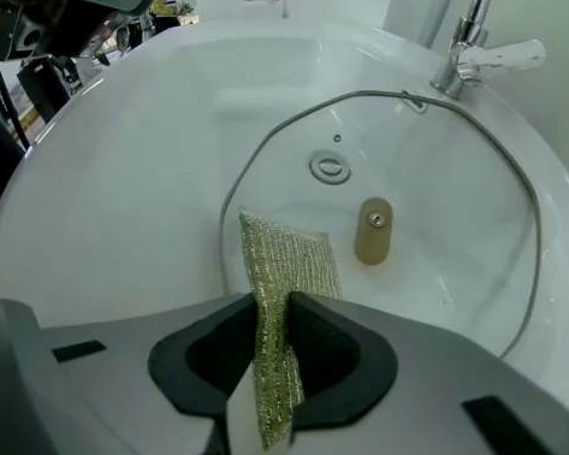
How far away does the knob at (x=373, y=232) sit from the point where this was shot? Answer in inches. Format: JSON
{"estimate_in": 6.5}
How far are point (x=266, y=35) and point (x=225, y=136) from each other? Answer in inches. Format: JSON
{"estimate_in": 10.4}
Can you estimate how far the knob at (x=373, y=232) is from point (x=196, y=45)? Answer in inches. Format: JSON
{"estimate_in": 18.3}
Between point (x=347, y=242) and point (x=422, y=140), what's the distance? Answer in inches. Format: JSON
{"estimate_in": 6.3}
From where the camera is, is point (x=233, y=299) the more distant one compared to point (x=225, y=136)? Format: JSON
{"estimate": false}
